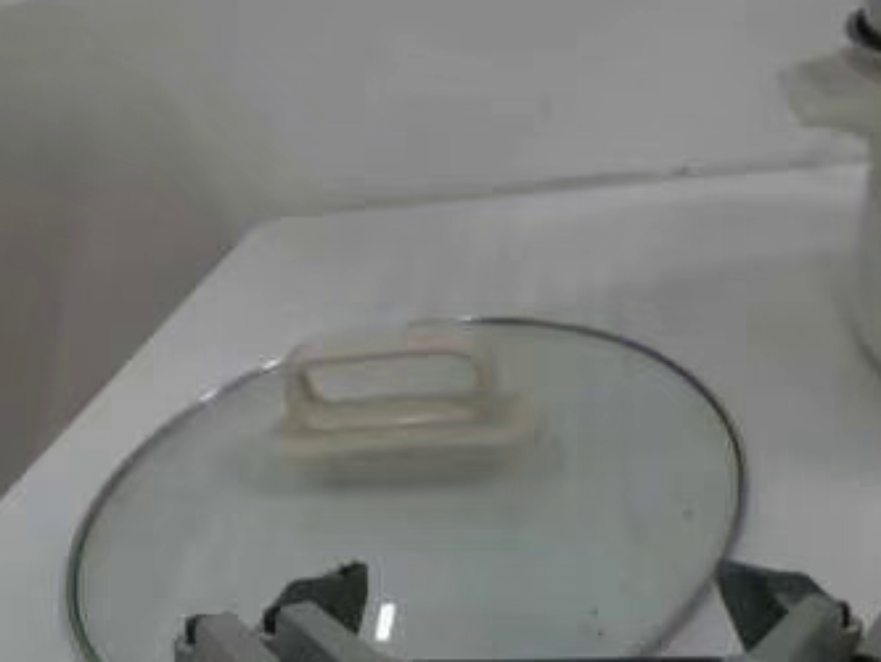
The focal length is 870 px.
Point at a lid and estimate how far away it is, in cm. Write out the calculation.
Position in the image: (501, 454)
Endpoints: (72, 563), (738, 454)
Span in the image = sqrt((738 - 72)^2 + (563 - 454)^2) = 675 px
Real span ≈ 28.0 cm
Distance = focal length * real span / span in the image = 870 * 28.0 / 675 = 36.1 cm
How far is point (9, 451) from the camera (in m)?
0.890
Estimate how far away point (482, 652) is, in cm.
29.2
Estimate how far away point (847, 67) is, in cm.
35.8
